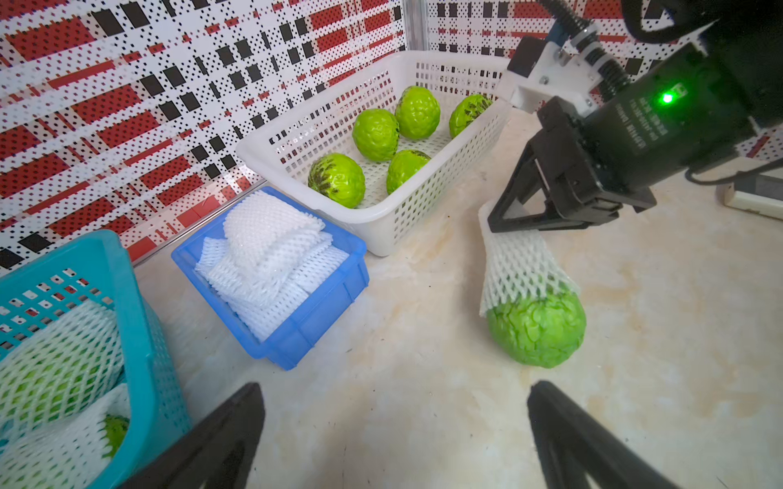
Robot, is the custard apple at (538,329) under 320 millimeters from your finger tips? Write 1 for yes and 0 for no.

1

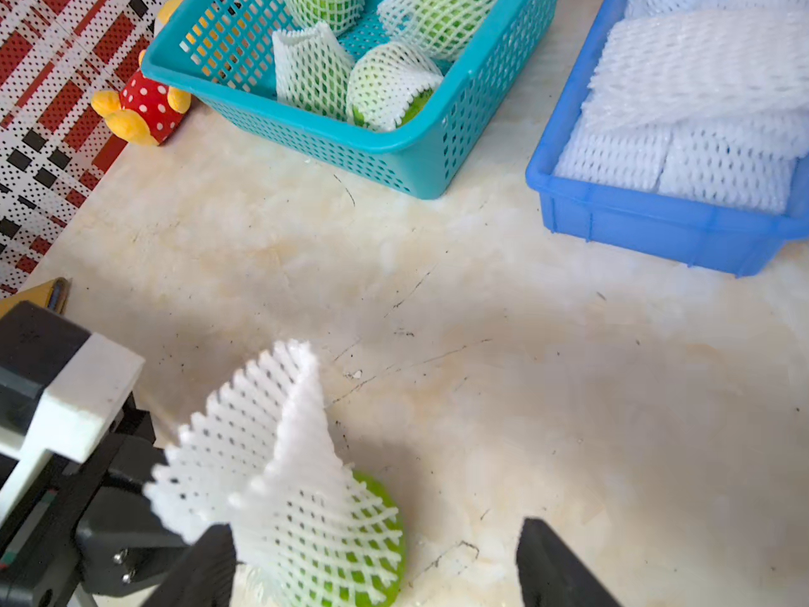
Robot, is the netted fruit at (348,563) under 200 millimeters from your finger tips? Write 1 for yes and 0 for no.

1

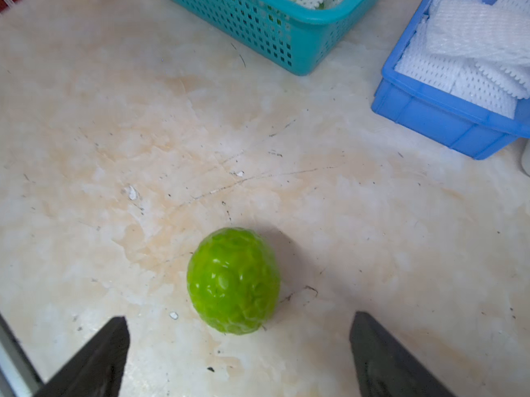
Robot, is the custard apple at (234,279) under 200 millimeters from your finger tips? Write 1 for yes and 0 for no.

1

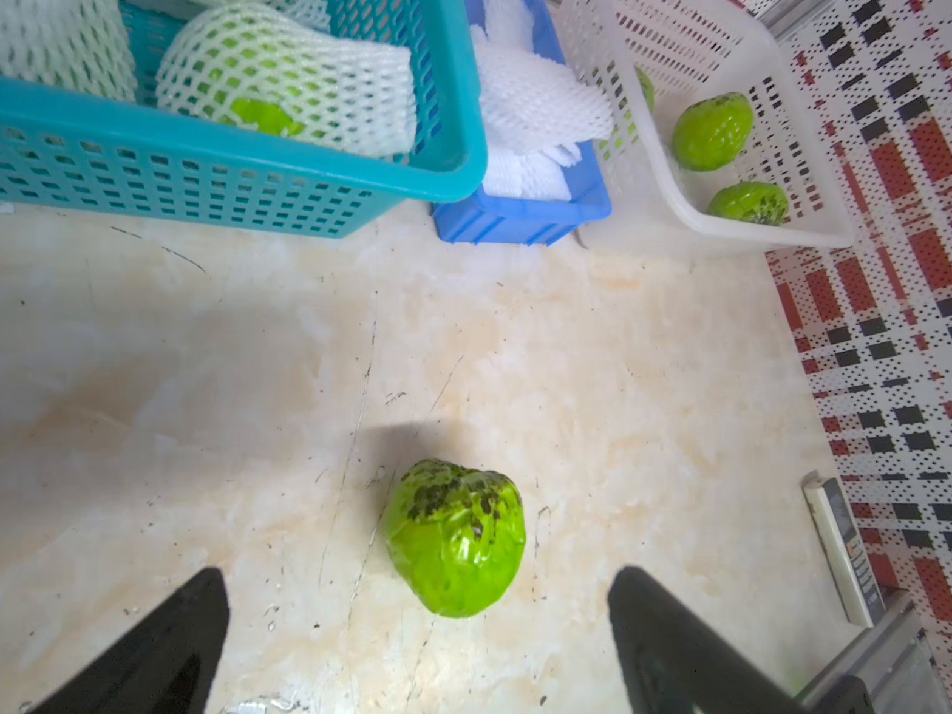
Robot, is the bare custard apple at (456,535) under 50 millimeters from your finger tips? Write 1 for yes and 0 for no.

0

